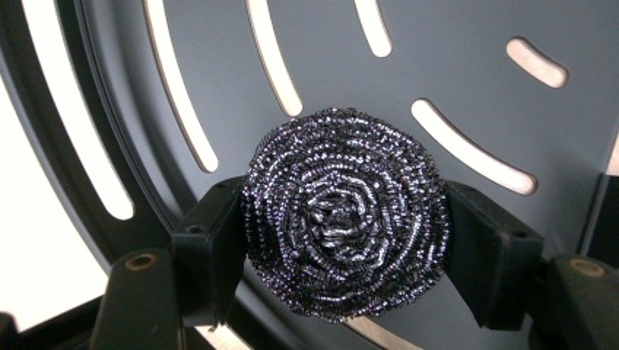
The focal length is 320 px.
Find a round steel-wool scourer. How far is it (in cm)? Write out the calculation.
Pixel: (346, 215)
Endpoints: (326, 110), (362, 314)
Size in the image = √((362 − 326)² + (314 − 110)²) = 207 px
Actual size ≈ 5.5 cm
Depth = focal length × actual size ÷ size in the image = 320 × 5.5 ÷ 207 = 8.5 cm
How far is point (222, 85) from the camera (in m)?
0.126
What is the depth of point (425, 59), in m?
0.120
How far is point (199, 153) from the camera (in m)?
0.129
